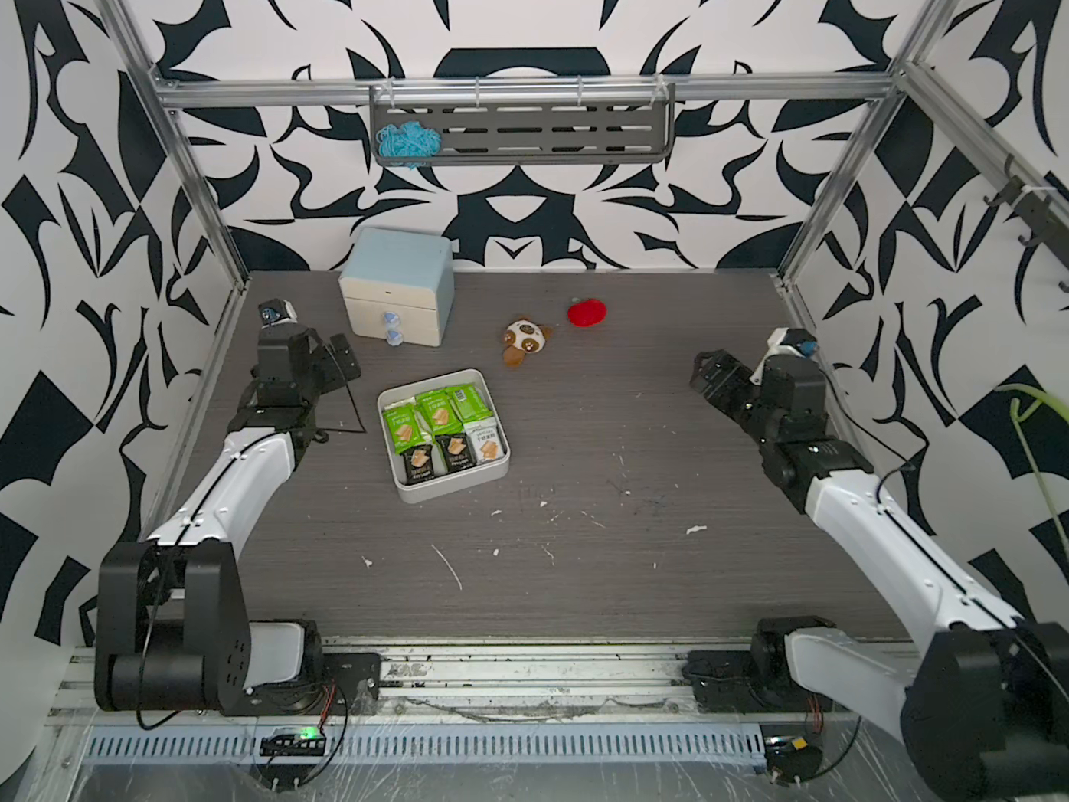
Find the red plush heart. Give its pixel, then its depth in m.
(585, 313), 1.141 m
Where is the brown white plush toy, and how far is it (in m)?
(524, 335), 1.080 m
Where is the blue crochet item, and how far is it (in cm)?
(414, 144), 92.0 cm
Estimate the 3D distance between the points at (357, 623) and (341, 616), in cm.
2.6
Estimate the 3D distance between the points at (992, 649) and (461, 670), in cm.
57.5
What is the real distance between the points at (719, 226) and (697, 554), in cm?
64.6
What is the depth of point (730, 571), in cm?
84.6
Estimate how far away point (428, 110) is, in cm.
98.6
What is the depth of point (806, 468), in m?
0.58
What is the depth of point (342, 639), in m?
0.80
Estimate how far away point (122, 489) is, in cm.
90.6
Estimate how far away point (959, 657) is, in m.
0.40
